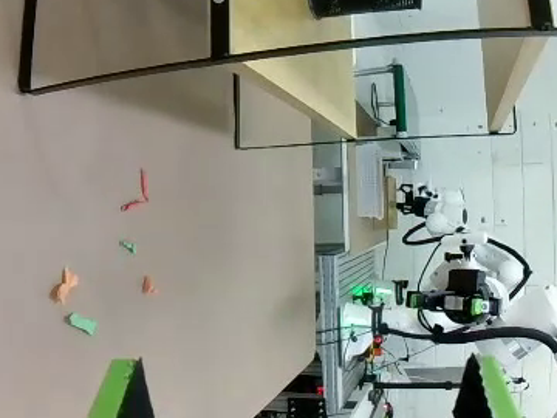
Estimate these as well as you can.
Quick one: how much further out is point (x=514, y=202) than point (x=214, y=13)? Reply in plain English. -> Point (x=514, y=202) sits deeper in the scene than point (x=214, y=13), by 327.4 cm.
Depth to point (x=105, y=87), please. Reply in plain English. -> Point (x=105, y=87) has a depth from the camera of 46.3 cm.
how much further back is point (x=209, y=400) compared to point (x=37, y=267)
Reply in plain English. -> The distance from the camera to point (x=209, y=400) minus the distance to point (x=37, y=267) comes out to 26.1 cm.
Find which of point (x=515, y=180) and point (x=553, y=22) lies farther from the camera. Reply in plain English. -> When point (x=515, y=180) and point (x=553, y=22) are compared by camera distance, the farther is point (x=515, y=180).
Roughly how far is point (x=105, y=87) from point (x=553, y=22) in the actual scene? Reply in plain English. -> The distance from point (x=105, y=87) to point (x=553, y=22) is 35.9 cm.
